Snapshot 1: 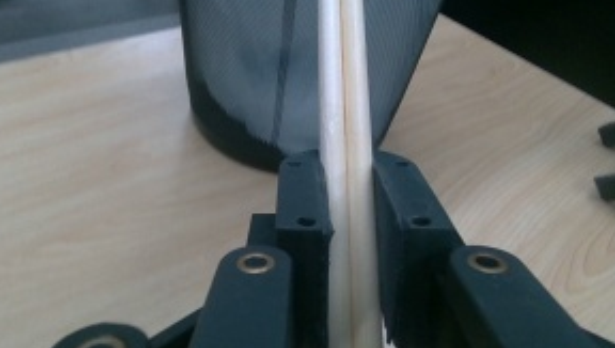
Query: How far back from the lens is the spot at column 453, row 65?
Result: 0.570 meters
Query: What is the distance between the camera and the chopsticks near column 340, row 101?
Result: 0.118 meters
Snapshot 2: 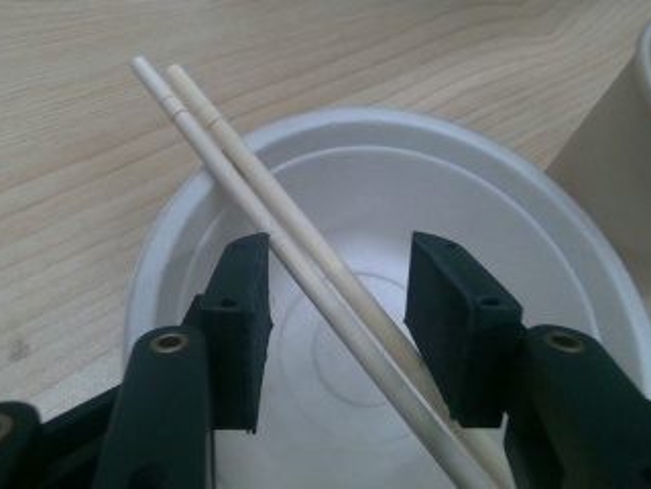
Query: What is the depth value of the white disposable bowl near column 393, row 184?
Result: 0.151 meters
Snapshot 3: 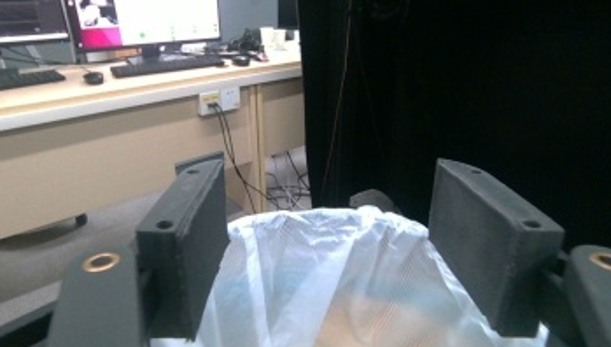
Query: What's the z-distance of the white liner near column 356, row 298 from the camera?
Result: 0.328 meters
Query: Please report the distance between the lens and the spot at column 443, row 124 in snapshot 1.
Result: 0.472 meters
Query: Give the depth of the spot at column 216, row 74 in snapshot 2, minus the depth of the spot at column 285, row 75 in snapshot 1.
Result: -0.117 meters
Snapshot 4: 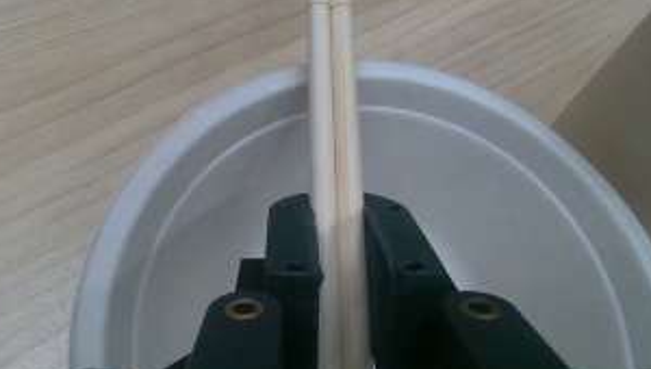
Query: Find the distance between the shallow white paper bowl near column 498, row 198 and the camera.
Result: 0.144 meters
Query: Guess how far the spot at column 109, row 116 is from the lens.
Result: 0.157 meters
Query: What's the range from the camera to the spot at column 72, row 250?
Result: 0.135 meters
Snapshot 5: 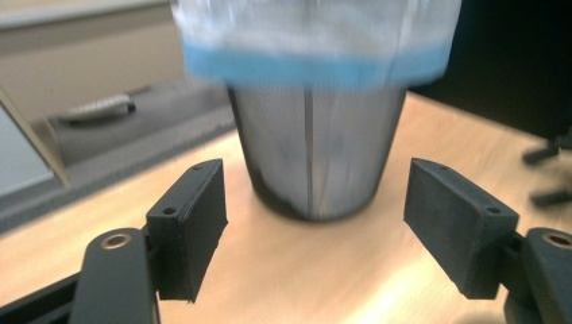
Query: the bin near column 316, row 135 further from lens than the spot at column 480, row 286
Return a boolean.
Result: true
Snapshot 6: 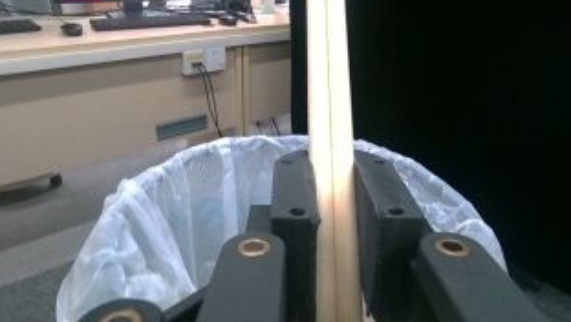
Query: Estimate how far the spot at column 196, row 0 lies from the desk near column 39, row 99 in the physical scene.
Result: 0.837 meters
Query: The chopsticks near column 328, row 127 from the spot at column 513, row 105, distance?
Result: 1.174 meters
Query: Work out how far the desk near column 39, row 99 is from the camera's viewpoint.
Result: 1.250 meters
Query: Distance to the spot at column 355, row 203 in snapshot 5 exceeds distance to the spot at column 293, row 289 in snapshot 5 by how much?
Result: 0.058 meters
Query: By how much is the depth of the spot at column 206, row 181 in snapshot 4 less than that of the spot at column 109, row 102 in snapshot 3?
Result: 1.112 meters
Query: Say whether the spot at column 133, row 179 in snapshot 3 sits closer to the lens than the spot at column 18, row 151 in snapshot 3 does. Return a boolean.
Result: false
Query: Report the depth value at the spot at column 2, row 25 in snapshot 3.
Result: 1.292 meters
